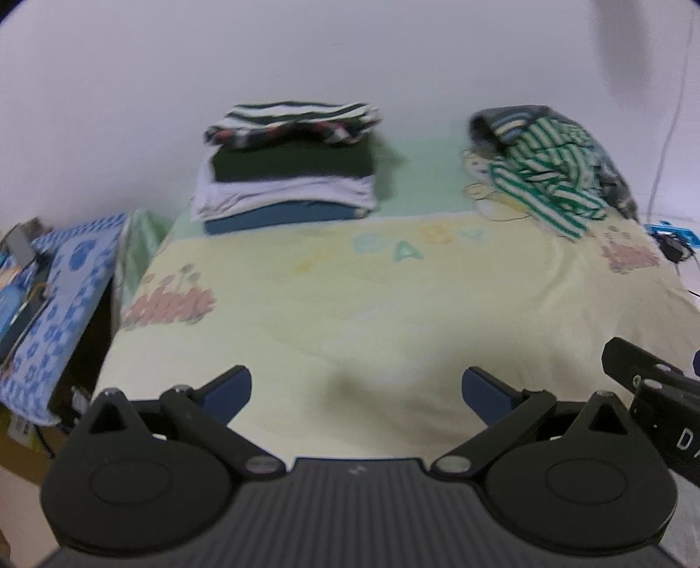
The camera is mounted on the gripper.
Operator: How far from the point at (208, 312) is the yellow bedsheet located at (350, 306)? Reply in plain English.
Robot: The yellow bedsheet located at (350, 306) and the point at (208, 312) are 15.5 cm apart.
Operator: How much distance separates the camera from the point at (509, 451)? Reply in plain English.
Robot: The z-distance from the camera to the point at (509, 451) is 6.1 cm.
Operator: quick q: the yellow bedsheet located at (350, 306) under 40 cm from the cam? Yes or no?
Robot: Yes
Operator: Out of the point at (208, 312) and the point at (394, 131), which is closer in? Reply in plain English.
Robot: Depth-wise, of the point at (208, 312) and the point at (394, 131), the nearer is the point at (208, 312).
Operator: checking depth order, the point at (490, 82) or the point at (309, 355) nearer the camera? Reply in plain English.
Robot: Of the point at (490, 82) and the point at (309, 355), the shallower in depth is the point at (309, 355).
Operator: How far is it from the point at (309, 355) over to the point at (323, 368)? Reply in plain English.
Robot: distance from the point at (309, 355) to the point at (323, 368) is roughly 1.9 cm
